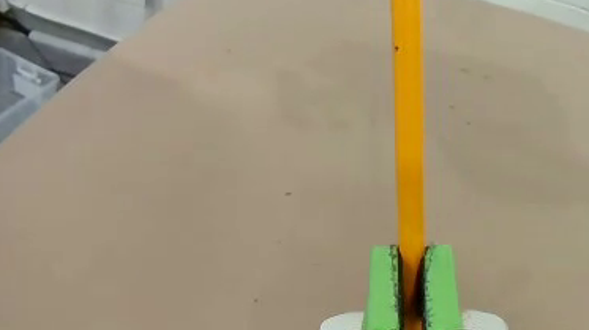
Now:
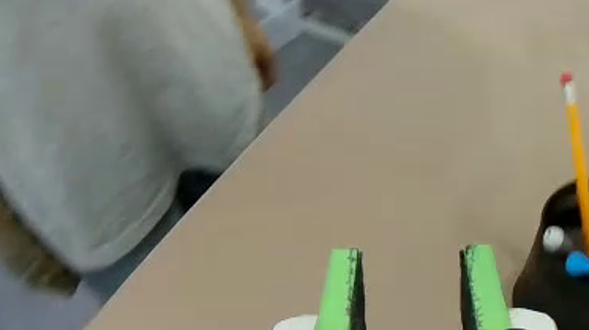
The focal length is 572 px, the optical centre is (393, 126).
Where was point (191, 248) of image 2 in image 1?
out of view
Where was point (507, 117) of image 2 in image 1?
[249, 215]
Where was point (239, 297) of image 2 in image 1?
out of view
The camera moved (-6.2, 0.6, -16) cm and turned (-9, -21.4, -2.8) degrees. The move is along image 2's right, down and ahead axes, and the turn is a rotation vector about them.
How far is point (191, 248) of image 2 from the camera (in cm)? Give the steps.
In image 1: out of view, so can't triangulate
Estimated depth ≈ 41.7 cm
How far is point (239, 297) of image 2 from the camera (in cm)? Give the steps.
In image 1: out of view, so can't triangulate
Estimated depth ≈ 39.0 cm
